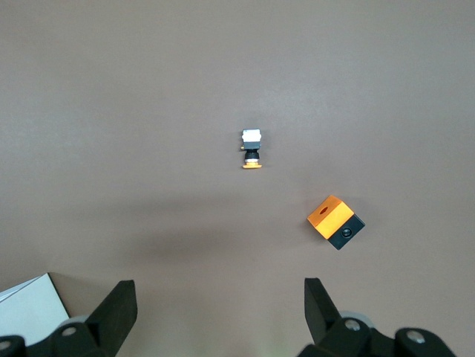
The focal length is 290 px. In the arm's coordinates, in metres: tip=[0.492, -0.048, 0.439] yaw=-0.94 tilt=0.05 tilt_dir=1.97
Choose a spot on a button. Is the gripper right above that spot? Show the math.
Button: at (252, 149)
Spot straight below the gripper: (242, 185)
Error right in the image ≈ 0.022 m
Error up in the image ≈ 0.076 m
Image right, in the arm's axes = (cos(yaw), sin(yaw)) = (cos(-0.94), sin(-0.94)) = (0.590, -0.808)
Image up, in the arm's axes = (-sin(yaw), cos(yaw)) = (0.808, 0.590)
Move = error right × image right + error up × image up = 0.022 × (0.590, -0.808) + 0.076 × (0.808, 0.590) = (0.074, 0.027) m
Target = tip + move = (0.492, -0.048) + (0.074, 0.027) = (0.566, -0.021) m
Distance to move = √(0.074² + 0.027²) = 0.079 m
Lined up (within 0.02 m)? 0.079 ≥ 0.02, so no
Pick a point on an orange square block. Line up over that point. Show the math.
Orange square block: at (334, 220)
Spot straight below the gripper: (242, 185)
Error right in the image ≈ 0.174 m
Error up in the image ≈ -0.058 m
Image right, in the arm's axes = (cos(yaw), sin(yaw)) = (cos(-0.94), sin(-0.94)) = (0.590, -0.808)
Image up, in the arm's axes = (-sin(yaw), cos(yaw)) = (0.808, 0.590)
Move = error right × image right + error up × image up = 0.174 × (0.590, -0.808) + (-0.058) × (0.808, 0.590) = (0.056, -0.175) m
Target = tip + move = (0.492, -0.048) + (0.056, -0.175) = (0.548, -0.223) m
Distance to move = √(0.056² + (-0.175)²) = 0.184 m
Lined up before the move (within 0.02 m)? 0.184 ≥ 0.02, so no
